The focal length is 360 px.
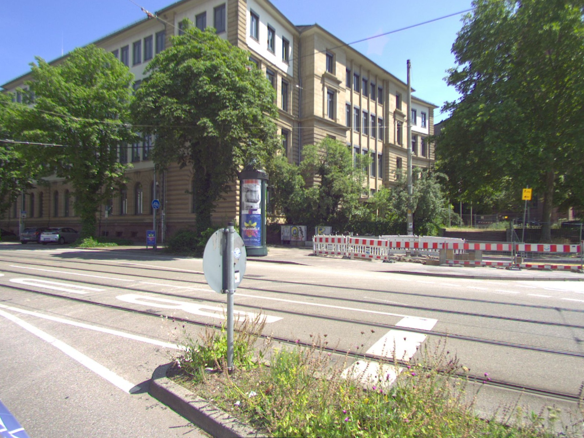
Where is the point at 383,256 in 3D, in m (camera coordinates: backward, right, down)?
(-20.36, 5.01, 2.02)

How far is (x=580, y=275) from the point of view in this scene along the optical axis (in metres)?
12.8

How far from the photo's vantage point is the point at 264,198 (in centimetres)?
1923

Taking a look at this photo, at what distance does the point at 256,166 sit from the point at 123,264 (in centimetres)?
777

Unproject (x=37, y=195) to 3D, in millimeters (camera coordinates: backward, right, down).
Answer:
(-41872, -30190, -2669)

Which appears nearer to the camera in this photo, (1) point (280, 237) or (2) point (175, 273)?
(2) point (175, 273)

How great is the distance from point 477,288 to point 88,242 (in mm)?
25711

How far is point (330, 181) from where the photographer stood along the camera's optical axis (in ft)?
85.8

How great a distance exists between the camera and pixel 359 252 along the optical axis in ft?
69.1

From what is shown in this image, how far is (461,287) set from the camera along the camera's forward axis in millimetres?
10032

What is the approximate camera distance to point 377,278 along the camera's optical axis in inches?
464

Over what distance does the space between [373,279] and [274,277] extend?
10.0 ft

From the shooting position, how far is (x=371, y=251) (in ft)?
68.4

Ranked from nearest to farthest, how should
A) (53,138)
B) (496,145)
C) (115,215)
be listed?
1. (53,138)
2. (496,145)
3. (115,215)

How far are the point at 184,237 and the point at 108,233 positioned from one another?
17.6 meters

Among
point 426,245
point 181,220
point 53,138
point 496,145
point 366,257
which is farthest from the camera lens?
point 181,220

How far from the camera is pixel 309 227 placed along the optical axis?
26.9 meters

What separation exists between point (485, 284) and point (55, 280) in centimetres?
1232

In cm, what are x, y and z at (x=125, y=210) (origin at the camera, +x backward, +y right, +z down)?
(-3399, -1589, -80)

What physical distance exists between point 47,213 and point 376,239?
38038 millimetres

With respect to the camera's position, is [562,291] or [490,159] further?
[490,159]

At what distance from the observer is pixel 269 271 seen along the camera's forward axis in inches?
528

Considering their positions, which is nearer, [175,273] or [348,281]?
[348,281]
